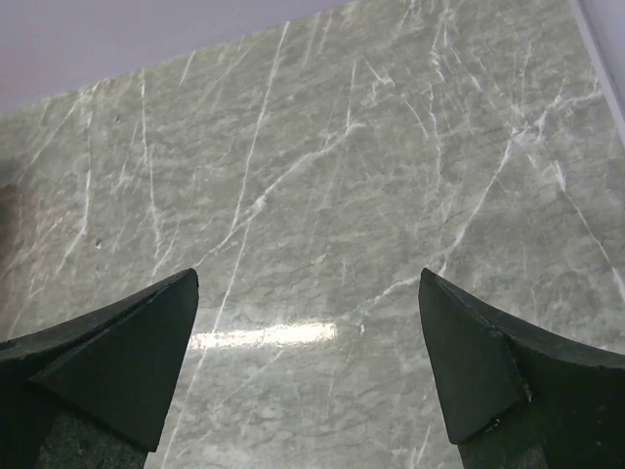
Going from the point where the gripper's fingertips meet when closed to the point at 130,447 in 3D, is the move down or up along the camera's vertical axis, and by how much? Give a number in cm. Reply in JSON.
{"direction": "down", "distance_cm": 3.7}

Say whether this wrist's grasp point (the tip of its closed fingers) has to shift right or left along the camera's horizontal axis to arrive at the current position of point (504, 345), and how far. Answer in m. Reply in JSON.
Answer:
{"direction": "right", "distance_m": 0.044}

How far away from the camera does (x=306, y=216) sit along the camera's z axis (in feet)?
1.393

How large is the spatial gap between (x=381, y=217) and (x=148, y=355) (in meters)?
0.316

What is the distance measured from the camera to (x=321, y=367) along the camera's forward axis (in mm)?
367

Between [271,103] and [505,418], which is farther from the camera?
[271,103]

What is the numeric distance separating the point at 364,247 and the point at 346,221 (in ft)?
0.119

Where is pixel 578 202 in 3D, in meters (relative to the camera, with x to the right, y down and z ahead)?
(0.236, -0.027, 0.347)

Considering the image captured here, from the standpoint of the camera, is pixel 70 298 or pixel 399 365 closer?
pixel 399 365

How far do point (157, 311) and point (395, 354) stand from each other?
28.0cm

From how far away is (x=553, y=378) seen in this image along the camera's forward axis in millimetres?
63

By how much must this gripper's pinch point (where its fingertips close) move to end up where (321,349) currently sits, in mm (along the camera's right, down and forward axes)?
(7, 95, 224)

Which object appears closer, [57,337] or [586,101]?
[57,337]

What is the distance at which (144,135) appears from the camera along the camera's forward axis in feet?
1.781

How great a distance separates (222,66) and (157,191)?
0.654 ft

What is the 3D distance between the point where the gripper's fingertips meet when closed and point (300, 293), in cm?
25.3

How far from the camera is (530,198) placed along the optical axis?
0.360m

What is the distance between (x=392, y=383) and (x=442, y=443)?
0.061m

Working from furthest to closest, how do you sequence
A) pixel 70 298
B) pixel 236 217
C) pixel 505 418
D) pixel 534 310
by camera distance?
pixel 70 298 > pixel 236 217 > pixel 534 310 > pixel 505 418

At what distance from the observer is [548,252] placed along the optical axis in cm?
34.1

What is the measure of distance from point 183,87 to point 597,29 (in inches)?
20.09

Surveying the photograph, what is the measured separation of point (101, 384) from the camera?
0.085 metres

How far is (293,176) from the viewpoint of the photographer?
17.57 inches

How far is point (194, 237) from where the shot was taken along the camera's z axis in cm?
45.9

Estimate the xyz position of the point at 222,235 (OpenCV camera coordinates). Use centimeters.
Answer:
(-11.5, 0.4, 44.9)

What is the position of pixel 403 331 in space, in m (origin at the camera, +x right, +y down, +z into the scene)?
(0.077, 0.092, 0.356)

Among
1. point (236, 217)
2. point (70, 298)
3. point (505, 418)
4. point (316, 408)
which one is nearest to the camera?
point (505, 418)
